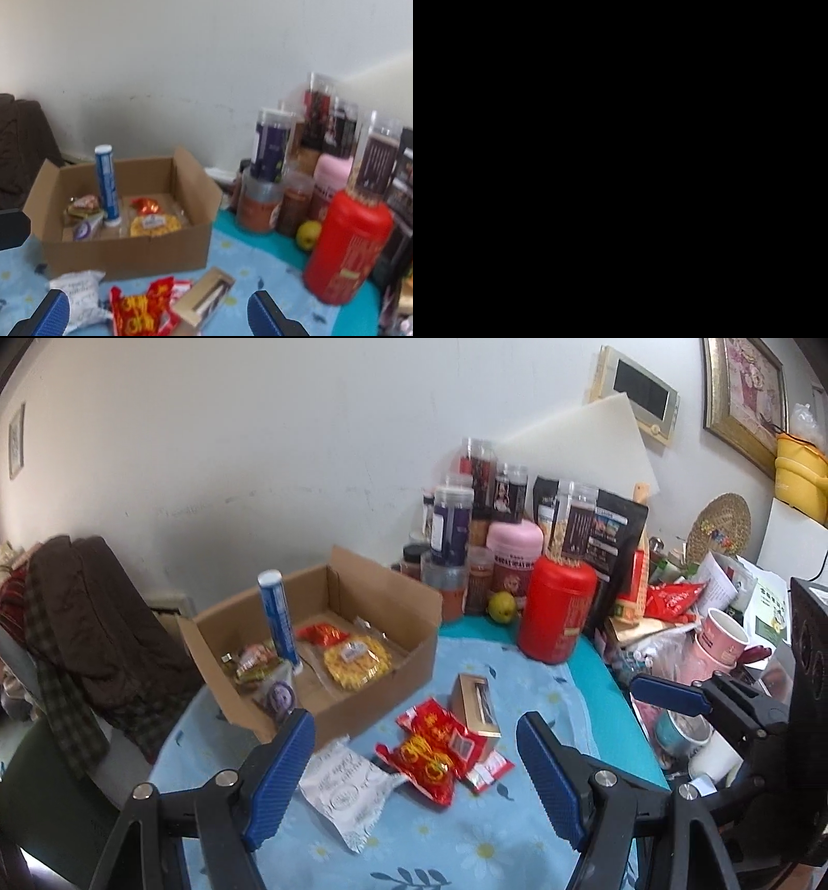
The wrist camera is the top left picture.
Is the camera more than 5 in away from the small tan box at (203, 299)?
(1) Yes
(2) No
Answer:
1
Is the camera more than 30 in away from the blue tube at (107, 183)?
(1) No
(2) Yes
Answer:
1
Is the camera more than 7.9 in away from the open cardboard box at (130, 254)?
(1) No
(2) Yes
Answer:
2
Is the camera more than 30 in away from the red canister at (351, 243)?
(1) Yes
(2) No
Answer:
2
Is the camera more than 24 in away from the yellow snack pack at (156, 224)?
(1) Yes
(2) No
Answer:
2
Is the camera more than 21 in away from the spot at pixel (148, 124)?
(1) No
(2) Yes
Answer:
2
